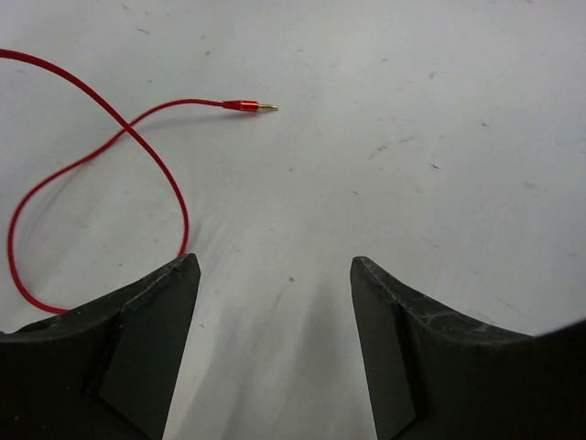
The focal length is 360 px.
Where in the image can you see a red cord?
(159, 162)

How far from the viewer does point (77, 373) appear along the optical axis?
6.6 cm

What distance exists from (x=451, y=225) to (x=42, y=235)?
24.5 centimetres

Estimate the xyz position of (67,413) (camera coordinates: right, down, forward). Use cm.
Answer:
(-4.1, 3.6, 6.7)

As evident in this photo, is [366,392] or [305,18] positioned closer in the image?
[366,392]

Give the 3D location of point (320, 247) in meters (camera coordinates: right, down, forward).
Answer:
(0.019, 0.014, 0.204)

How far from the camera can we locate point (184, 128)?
252mm

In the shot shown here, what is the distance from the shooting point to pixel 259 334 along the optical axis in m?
0.18

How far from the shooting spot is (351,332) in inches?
7.13

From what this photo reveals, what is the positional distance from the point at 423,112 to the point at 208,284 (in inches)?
7.20

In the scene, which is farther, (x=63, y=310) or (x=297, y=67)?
(x=297, y=67)

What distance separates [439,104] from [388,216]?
0.329 feet

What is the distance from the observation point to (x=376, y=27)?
0.958 feet

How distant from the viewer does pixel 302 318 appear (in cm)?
18.6

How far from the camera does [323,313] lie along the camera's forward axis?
0.612 ft

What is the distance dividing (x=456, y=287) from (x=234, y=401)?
0.13 meters

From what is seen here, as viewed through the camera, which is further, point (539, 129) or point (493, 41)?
point (493, 41)

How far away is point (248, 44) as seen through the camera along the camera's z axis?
29.1 cm
